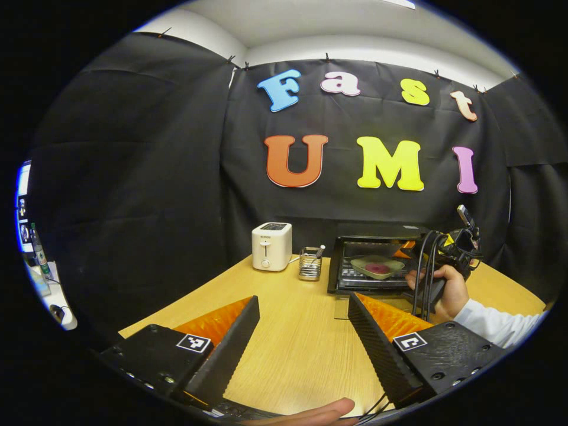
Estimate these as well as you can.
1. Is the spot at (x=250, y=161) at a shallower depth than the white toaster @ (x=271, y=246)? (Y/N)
N
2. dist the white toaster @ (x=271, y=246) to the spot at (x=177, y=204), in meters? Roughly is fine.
My estimate is 0.45 meters.
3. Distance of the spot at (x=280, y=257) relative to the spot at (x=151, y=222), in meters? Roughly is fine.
Straight line: 0.52 meters.
